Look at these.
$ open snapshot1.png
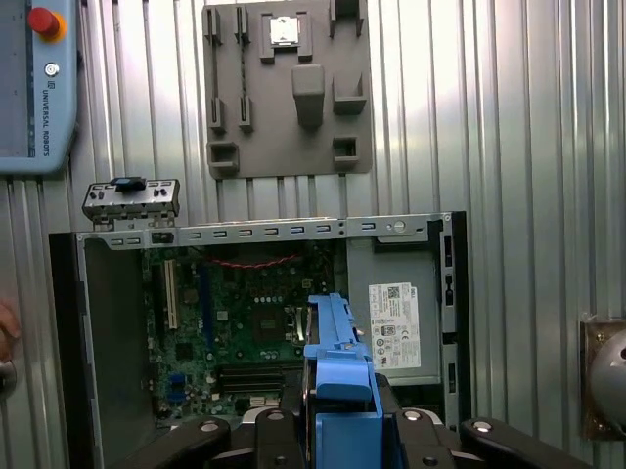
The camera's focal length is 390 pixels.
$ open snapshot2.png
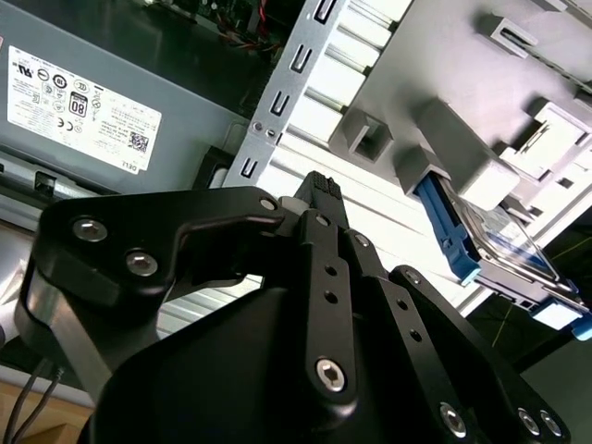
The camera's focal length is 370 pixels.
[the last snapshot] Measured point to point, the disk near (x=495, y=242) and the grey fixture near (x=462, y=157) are 0.072 meters apart.
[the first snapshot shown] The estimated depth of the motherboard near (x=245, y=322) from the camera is 0.487 meters.
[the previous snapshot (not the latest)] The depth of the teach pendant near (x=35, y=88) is 0.464 meters.
